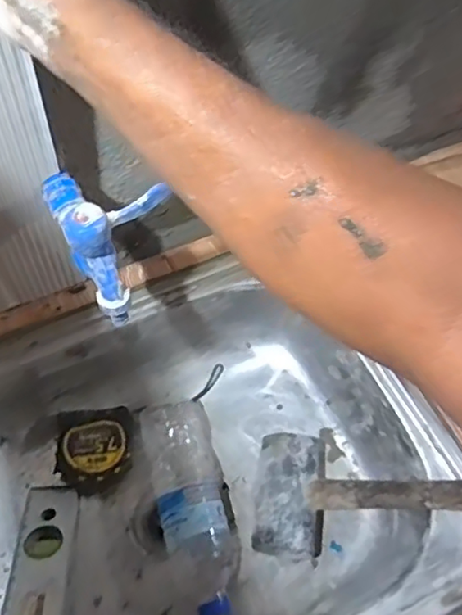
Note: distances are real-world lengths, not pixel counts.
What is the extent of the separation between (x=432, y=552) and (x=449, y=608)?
44mm

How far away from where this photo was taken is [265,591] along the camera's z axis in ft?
2.048

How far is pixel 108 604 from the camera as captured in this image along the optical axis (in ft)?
1.991

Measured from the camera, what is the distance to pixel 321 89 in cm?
58.5

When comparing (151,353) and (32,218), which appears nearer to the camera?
(32,218)

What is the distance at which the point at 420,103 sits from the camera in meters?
0.693

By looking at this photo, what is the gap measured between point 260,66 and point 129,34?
0.296m

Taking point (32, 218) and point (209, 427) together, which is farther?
point (209, 427)

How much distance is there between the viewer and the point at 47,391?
0.657 m

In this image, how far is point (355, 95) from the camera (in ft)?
2.028

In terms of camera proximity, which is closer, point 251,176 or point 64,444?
point 251,176

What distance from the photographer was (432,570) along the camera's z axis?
0.526 meters

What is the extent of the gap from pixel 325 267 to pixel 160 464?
0.445 m

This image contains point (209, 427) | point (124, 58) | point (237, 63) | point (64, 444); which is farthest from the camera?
point (209, 427)

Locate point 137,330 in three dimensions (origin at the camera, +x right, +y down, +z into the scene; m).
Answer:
(-0.103, 0.024, 0.640)

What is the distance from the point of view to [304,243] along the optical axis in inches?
10.45

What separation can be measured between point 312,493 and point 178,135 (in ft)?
1.476

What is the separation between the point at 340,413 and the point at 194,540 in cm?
21.9

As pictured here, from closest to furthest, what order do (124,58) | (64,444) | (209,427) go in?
(124,58) < (64,444) < (209,427)

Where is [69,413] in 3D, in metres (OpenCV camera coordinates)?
(-0.179, 0.115, 0.651)

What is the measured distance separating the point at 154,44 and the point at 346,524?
557 millimetres

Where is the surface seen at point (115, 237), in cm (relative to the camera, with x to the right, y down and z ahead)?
(-13.3, -8.1, 65.9)

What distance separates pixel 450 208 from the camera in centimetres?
26.3
